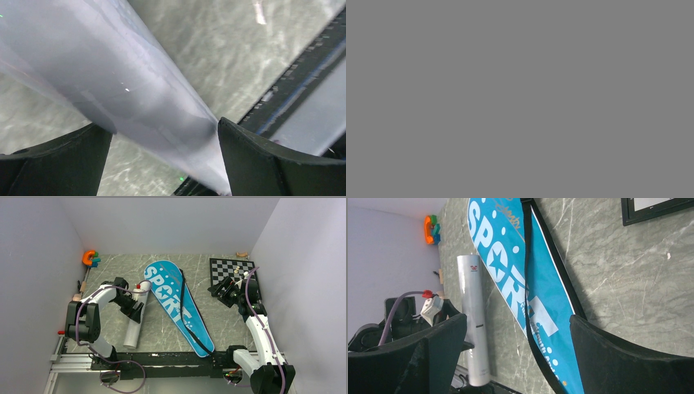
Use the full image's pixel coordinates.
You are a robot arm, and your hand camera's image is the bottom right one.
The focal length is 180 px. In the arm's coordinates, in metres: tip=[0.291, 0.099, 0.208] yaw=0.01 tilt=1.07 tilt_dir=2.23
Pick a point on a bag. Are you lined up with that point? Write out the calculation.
Bag: at (511, 259)
Spot straight below the gripper: (613, 299)
Offset right in the picture ≈ -0.209 m
Offset up in the picture ≈ 0.074 m
Picture right, in the arm's axes = (cos(yaw), sin(yaw)) = (cos(0.01), sin(0.01)) = (1.000, 0.010)
Picture up, in the arm's axes = (-sin(yaw), cos(yaw)) = (-0.010, 1.000)
Move = offset right * picture right + offset up * picture up = -0.209 * (1.000, 0.010) + 0.074 * (-0.010, 1.000) = (-0.210, 0.072) m
Goal = tip + move = (0.291, 0.099) + (-0.210, 0.072) = (0.081, 0.171) m
Length of the move = sqrt((-0.210)^2 + 0.072^2) = 0.222 m
Lined up (within 0.02 m)? 0.222 >= 0.02, so no
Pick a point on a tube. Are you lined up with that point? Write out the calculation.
Tube: at (472, 320)
Spot straight below the gripper: (613, 299)
Offset right in the picture ≈ -0.356 m
Offset up in the picture ≈ -0.089 m
Picture right, in the arm's axes = (cos(yaw), sin(yaw)) = (cos(0.01), sin(0.01)) = (1.000, 0.010)
Picture up, in the arm's axes = (-sin(yaw), cos(yaw)) = (-0.010, 1.000)
Move = offset right * picture right + offset up * picture up = -0.356 * (1.000, 0.010) + (-0.089) * (-0.010, 1.000) = (-0.355, -0.093) m
Goal = tip + move = (0.291, 0.099) + (-0.355, -0.093) = (-0.064, 0.006) m
Length of the move = sqrt((-0.355)^2 + (-0.093)^2) = 0.367 m
Lined up (within 0.02 m)? 0.367 >= 0.02, so no
